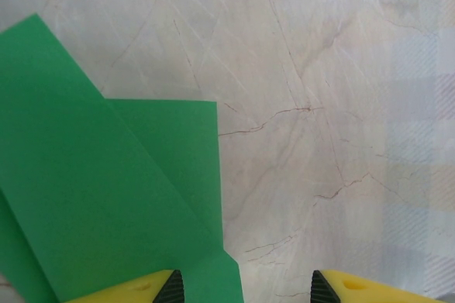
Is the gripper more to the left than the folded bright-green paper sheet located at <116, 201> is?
No.
